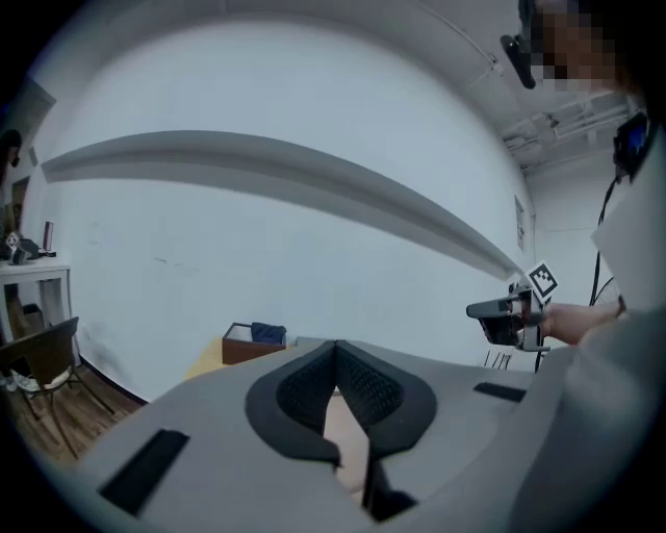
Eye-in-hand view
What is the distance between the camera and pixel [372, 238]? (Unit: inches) ~28 in
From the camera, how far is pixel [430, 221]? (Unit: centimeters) ~80 cm
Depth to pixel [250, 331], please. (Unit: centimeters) ~51 cm
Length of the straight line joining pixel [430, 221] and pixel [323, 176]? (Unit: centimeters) ~64 cm
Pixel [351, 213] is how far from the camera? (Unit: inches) ~26 in
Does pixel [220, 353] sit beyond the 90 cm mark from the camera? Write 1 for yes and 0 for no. 0
